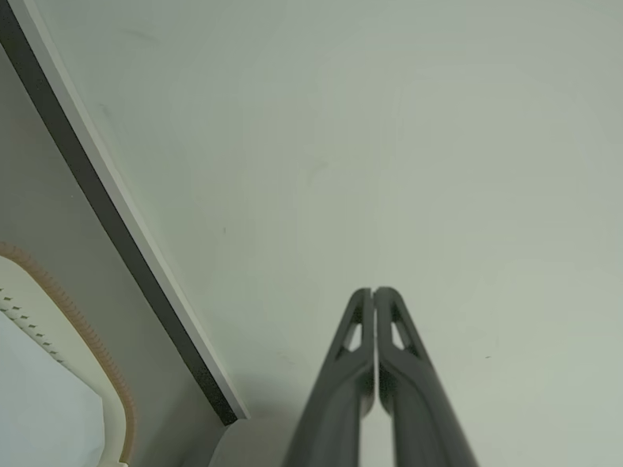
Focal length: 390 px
The surface at (505, 404) and the surface at (13, 267): which is further from the camera?
A: the surface at (13, 267) B: the surface at (505, 404)
B
The surface at (138, 392) closer than the surface at (13, 34)?
A: No B: Yes
A
So how far away from us is the surface at (163, 188) in this picture?
A: 0.334 m B: 0.639 m C: 2.342 m D: 1.223 m
B
what's the real distance the surface at (505, 404) to the surface at (13, 267)
A: 0.822 m B: 0.499 m C: 0.302 m
A
